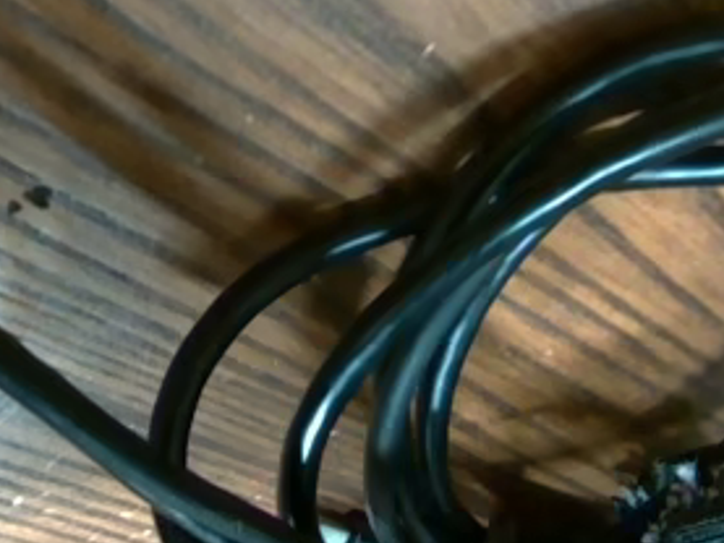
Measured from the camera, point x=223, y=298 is 4 inches away.
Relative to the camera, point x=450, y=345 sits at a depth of 4 inches.
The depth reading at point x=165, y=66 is 3 inches.
